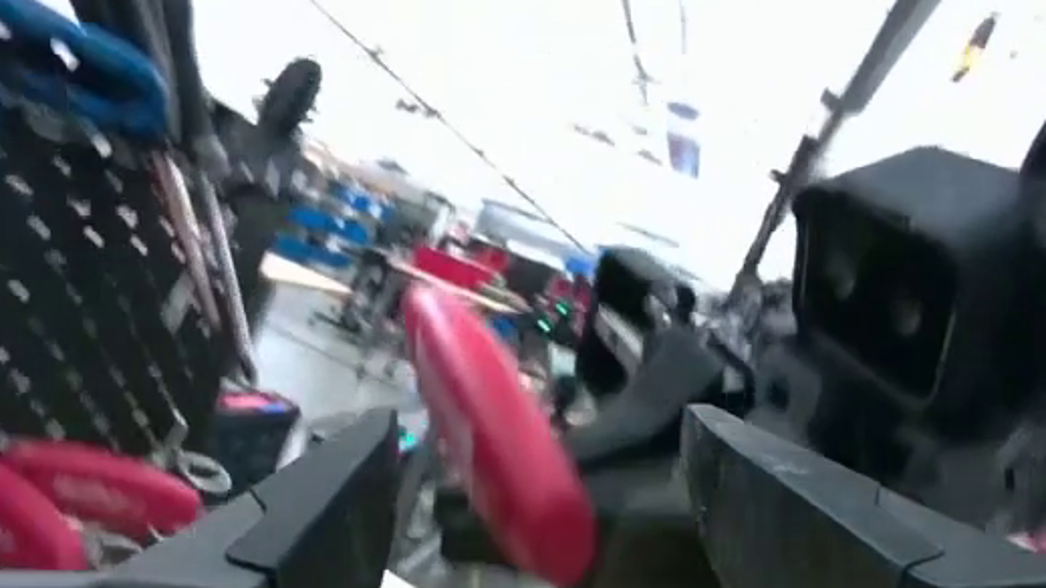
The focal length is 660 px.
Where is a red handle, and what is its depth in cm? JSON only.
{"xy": [486, 431], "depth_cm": 11.5}
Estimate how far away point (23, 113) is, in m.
0.220
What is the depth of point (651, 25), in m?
4.319
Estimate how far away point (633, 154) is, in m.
5.094
